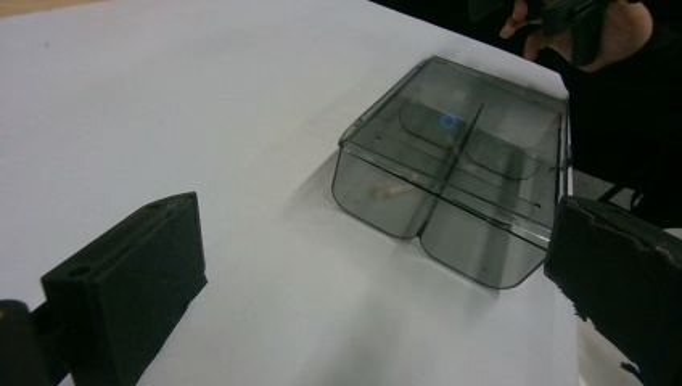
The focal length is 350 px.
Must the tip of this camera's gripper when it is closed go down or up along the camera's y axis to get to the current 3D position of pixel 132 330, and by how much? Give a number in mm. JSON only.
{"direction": "down", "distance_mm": 19}

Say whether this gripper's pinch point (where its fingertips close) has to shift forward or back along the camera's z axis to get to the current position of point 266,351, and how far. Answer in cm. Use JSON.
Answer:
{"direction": "forward", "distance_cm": 4.0}

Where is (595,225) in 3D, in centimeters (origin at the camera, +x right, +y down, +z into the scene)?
(5.2, 0.7, 7.0)

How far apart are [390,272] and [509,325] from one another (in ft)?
0.228

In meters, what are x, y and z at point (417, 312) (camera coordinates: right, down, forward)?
(0.040, 0.062, 0.182)

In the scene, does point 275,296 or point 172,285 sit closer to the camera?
point 172,285

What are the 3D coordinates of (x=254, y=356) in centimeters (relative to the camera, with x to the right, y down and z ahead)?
(-3.7, 7.1, 15.1)

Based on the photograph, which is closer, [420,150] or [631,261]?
[631,261]

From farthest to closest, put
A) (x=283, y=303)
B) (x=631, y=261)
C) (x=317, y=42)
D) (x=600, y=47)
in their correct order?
(x=317, y=42)
(x=600, y=47)
(x=283, y=303)
(x=631, y=261)

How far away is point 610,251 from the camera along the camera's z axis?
0.220ft

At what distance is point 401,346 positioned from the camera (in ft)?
0.549

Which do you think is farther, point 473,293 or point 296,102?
point 296,102

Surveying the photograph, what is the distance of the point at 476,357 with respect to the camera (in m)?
0.171

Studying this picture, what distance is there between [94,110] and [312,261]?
0.633ft

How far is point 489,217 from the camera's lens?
176 mm

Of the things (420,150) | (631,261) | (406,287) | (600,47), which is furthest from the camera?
(600,47)

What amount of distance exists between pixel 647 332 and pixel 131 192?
0.739 feet

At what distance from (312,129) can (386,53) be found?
0.204m

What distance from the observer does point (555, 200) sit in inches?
7.90

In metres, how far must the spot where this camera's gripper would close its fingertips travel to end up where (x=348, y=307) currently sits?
0.081

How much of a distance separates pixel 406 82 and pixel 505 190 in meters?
0.116

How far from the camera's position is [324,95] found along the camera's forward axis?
324 millimetres

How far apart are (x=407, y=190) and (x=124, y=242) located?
0.145 meters

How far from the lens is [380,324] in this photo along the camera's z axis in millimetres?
174

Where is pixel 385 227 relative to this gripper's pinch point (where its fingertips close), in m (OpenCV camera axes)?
(0.017, 0.013, 0.101)

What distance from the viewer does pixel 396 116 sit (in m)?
0.306

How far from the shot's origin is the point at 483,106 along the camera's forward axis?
322 mm
